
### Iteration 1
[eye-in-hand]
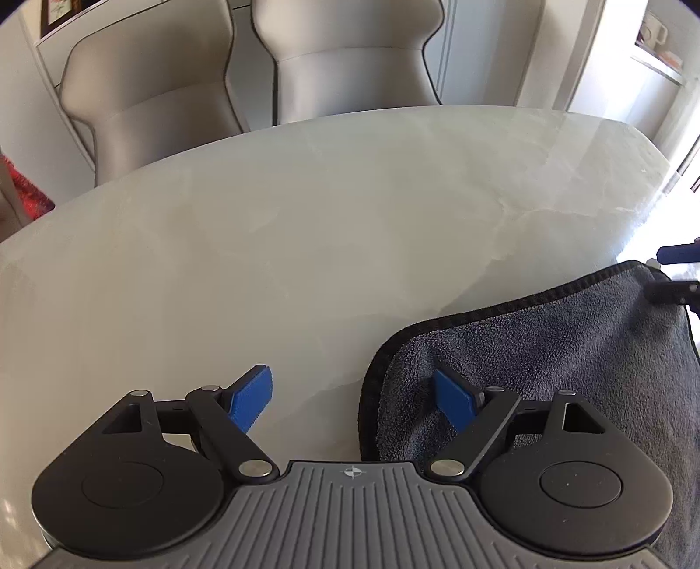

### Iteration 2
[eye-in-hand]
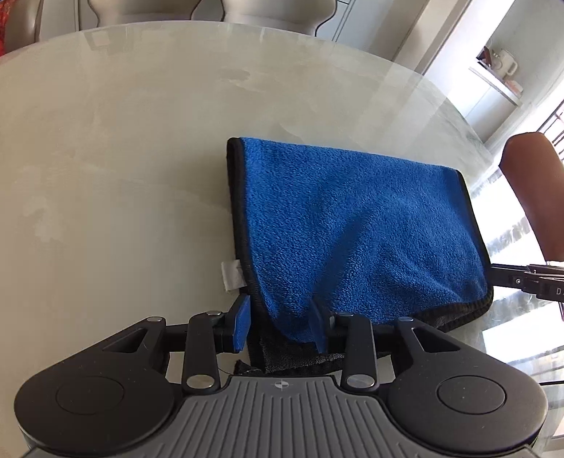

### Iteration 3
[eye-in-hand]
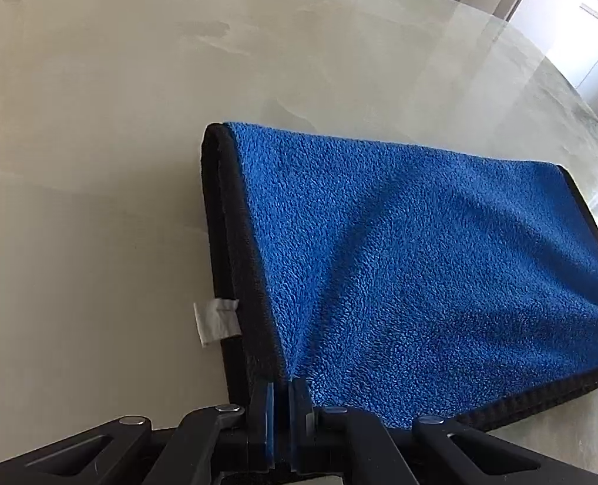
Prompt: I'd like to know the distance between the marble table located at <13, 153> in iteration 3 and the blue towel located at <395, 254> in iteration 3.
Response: 21.7 cm.

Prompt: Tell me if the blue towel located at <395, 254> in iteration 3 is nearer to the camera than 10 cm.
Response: No.


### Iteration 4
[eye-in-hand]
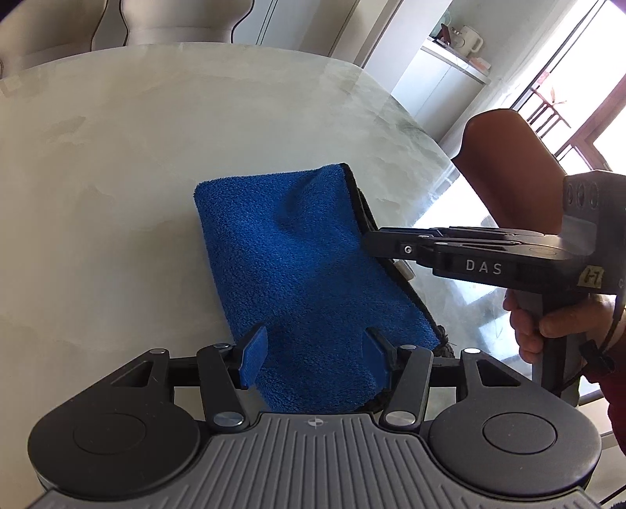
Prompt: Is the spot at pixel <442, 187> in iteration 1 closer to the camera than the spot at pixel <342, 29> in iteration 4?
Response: Yes.

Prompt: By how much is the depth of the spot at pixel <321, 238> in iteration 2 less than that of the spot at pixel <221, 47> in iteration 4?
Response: 19.0 cm.

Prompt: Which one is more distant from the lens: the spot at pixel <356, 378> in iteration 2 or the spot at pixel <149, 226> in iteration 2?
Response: The spot at pixel <149, 226> in iteration 2.

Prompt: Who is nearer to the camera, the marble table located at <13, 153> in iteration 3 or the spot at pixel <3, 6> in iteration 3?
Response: The marble table located at <13, 153> in iteration 3.

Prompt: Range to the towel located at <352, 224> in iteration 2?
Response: 20.6 cm.

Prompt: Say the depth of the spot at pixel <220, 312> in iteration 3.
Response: 18.8 cm.

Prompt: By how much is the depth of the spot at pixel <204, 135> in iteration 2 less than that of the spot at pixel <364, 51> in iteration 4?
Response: 75.9 cm.

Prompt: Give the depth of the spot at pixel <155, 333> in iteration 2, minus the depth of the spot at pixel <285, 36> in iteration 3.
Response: -27.6 cm.

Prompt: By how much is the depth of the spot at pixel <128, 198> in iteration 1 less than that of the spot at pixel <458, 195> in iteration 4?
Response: 16.1 cm.

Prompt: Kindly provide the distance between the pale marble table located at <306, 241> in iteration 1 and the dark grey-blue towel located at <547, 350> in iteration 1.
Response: 15.5 cm.

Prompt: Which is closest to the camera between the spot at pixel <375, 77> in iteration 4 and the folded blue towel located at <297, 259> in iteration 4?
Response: The folded blue towel located at <297, 259> in iteration 4.

